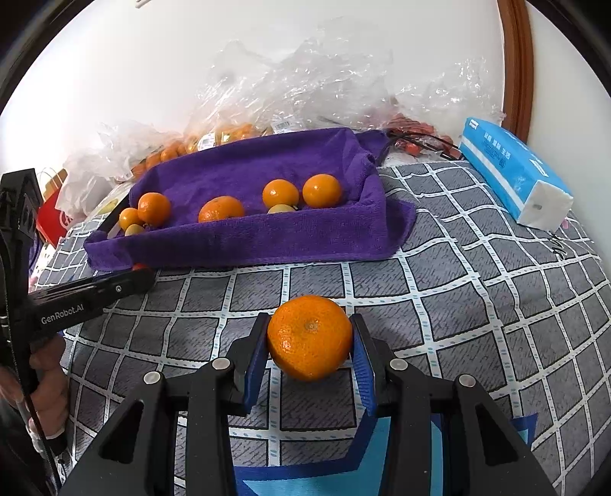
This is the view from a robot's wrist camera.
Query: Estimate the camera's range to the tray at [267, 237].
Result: 16.4 centimetres
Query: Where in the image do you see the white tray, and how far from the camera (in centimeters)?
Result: Not in frame
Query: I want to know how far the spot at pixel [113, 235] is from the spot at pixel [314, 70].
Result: 36.6 centimetres
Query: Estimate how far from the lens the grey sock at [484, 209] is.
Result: Grey sock not found
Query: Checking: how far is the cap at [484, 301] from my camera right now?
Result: Not in view
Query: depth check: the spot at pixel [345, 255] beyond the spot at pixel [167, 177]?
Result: No
